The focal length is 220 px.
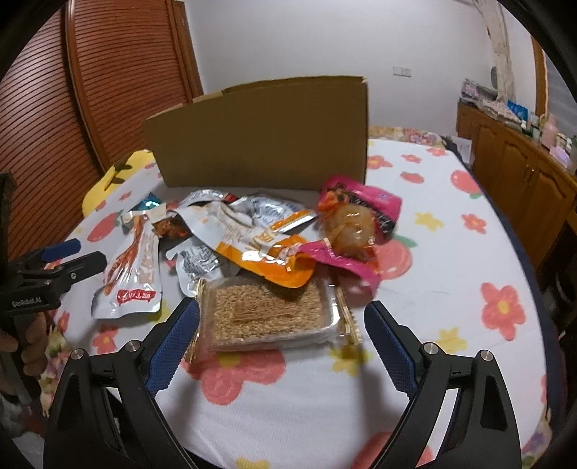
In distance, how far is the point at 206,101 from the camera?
20.0 centimetres

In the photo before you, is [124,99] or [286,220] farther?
[124,99]

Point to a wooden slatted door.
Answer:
(90, 83)

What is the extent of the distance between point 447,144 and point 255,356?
4.677ft

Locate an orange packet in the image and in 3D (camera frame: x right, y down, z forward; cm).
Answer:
[267, 252], at (-1.1, 0.9, 15.2)

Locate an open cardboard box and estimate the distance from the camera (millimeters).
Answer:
(267, 137), 217 millimeters

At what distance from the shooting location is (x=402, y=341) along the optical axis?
0.236 ft

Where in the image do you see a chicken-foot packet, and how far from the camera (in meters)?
(135, 267), 0.174 meters

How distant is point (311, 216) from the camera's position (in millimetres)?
210

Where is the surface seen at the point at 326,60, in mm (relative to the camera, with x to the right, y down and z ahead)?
(379, -1558, 1446)

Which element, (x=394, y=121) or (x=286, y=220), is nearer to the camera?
(x=286, y=220)

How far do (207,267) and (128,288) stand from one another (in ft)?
0.260

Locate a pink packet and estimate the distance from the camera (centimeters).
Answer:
[356,224], 15.0 centimeters

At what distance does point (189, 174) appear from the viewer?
29.2cm

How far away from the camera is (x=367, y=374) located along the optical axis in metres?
0.104

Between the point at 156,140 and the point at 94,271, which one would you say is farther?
the point at 156,140

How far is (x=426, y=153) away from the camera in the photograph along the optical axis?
1.007ft

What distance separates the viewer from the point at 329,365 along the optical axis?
113 millimetres

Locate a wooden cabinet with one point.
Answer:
[522, 180]

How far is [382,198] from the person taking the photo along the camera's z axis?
18.1 cm

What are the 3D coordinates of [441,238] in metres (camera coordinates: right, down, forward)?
(0.148, -0.001, 0.169)

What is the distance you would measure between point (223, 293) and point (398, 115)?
221.2cm

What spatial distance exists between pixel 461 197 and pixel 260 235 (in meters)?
0.250
